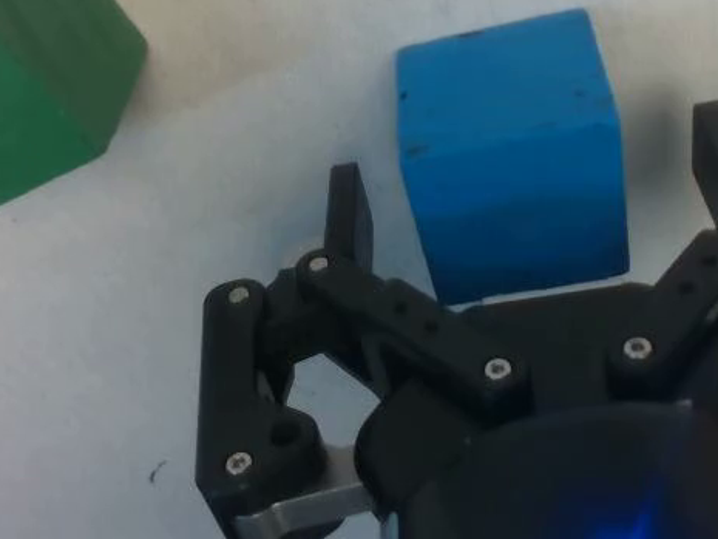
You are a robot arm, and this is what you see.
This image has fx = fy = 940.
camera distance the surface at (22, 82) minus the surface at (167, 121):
-6.6 centimeters
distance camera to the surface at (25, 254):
29.9 centimeters
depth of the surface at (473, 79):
22.5 centimeters
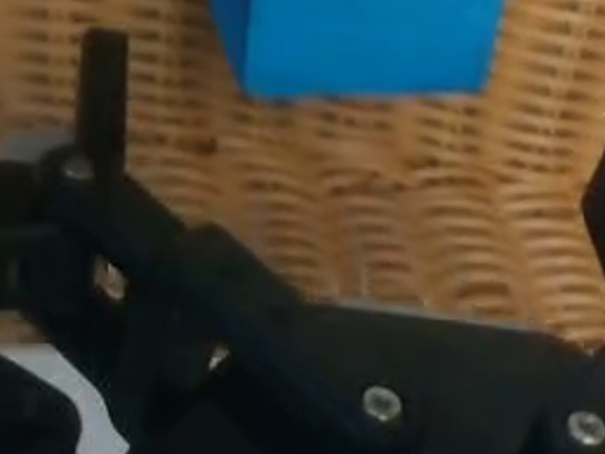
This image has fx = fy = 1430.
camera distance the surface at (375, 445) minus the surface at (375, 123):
-21.9 centimeters
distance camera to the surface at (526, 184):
36.6 centimeters
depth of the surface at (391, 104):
34.9 centimeters
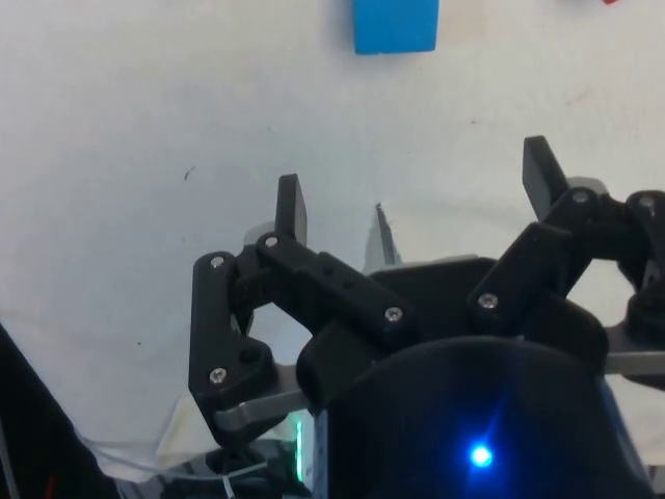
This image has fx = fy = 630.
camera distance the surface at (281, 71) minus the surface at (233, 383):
30.8 centimeters
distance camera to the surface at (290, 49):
44.0 centimeters
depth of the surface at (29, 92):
46.3 centimeters
